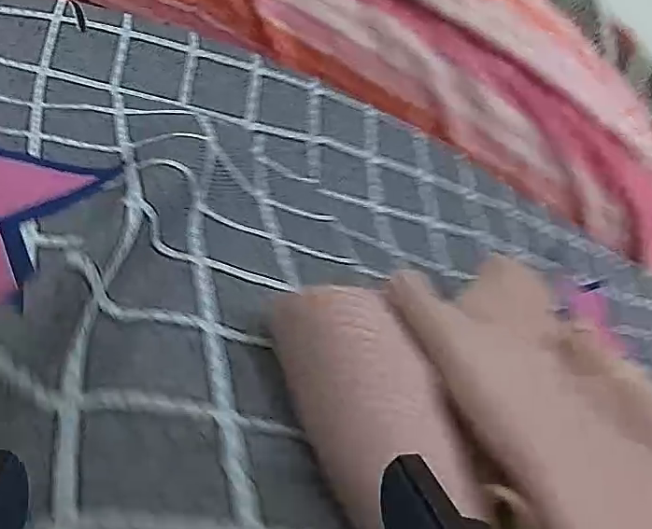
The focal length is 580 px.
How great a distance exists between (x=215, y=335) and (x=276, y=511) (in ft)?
0.21

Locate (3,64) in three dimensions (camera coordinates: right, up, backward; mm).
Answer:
(-167, 113, -261)

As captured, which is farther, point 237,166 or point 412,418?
point 237,166

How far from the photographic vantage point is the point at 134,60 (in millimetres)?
309

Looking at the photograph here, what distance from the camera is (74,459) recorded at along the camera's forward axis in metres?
0.11

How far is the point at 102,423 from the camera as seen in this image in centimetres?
12.3

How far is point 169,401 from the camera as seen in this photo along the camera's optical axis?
14.1 centimetres

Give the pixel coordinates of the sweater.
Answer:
[540,410]

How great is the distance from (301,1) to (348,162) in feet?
0.49

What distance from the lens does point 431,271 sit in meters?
0.34

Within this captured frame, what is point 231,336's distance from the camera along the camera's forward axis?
0.18 m

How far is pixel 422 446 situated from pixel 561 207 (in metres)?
0.43

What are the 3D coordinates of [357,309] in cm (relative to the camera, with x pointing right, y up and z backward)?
(1.0, -1.4, -18.0)

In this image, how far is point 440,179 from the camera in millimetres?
399

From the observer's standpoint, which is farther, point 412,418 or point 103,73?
point 103,73

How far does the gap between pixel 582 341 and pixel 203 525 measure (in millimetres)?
287

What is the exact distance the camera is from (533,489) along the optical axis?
0.14 metres

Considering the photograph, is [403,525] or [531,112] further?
[531,112]
